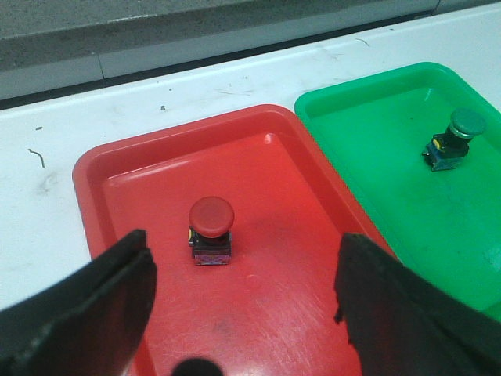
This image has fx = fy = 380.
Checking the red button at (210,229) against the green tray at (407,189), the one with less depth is the red button.
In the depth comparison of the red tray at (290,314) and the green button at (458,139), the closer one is the red tray.
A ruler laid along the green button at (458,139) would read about 81 millimetres.
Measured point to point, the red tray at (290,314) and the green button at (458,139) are 270 millimetres apart.
